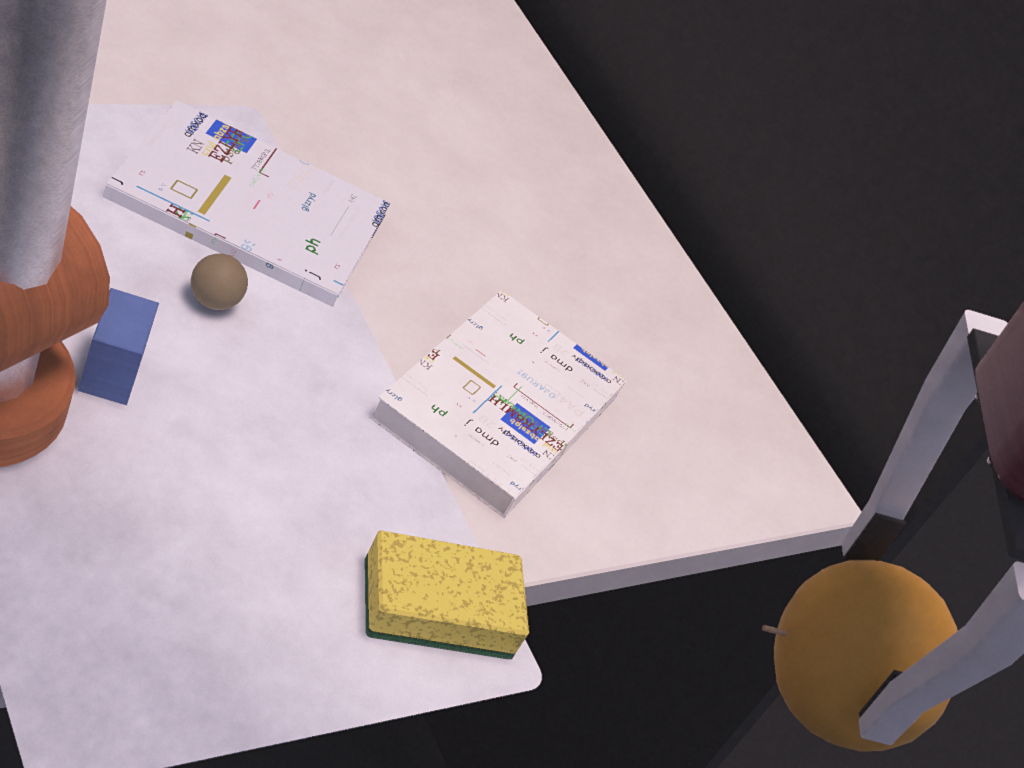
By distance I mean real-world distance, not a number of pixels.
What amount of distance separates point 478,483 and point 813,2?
1.623ft

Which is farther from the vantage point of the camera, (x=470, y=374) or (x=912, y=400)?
(x=912, y=400)

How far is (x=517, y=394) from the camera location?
1.20m

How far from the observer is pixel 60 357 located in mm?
1046

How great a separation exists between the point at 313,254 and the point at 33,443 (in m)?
0.30

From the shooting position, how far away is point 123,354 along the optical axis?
3.455 ft

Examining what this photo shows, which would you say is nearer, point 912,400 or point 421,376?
point 421,376

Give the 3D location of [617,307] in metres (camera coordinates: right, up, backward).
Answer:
(0.086, 0.062, -1.347)

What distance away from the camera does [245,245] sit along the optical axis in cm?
121.4

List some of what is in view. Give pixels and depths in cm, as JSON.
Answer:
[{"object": "ball", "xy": [219, 281], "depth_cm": 114.8}, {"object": "book", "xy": [498, 402], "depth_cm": 118.4}]

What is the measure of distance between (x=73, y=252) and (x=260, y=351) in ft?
0.72

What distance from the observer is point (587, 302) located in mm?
1337

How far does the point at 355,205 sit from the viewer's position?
4.239ft

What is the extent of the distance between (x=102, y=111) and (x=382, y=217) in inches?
9.04

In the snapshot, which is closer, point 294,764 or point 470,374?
point 470,374

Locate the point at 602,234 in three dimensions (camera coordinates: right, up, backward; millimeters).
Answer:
(77, 127, -1408)

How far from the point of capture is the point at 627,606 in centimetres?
161.1

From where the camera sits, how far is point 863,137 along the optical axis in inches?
50.96
